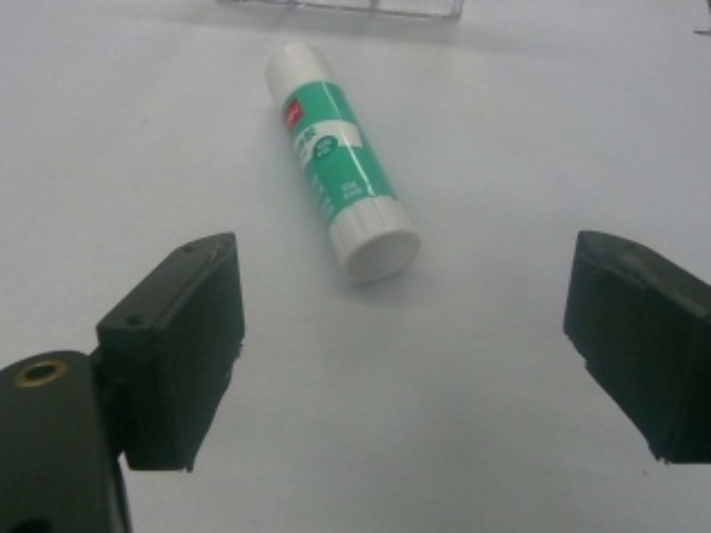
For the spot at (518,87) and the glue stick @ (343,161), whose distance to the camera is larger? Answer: The spot at (518,87).
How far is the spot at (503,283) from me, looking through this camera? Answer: Approximately 0.16m.
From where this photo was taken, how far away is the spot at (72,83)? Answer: Approximately 0.22m.
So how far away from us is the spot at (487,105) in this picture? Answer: Approximately 0.20m.
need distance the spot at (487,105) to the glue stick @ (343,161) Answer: Approximately 0.08m.
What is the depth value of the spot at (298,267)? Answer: Approximately 0.16m.
